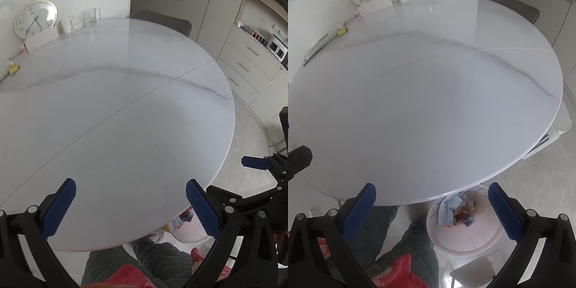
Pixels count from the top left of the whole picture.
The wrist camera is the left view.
The table at (97, 106) is at a depth of twenty-nine centimetres.
The camera is separated from the point at (57, 174) by twenty-two centimetres.
Of the point at (182, 45) and the point at (178, 106), the shallower in depth is the point at (178, 106).
Looking through the camera, the point at (135, 91) is about thirty-two centimetres away.
The point at (42, 89) lies at roughly thirty centimetres from the camera.
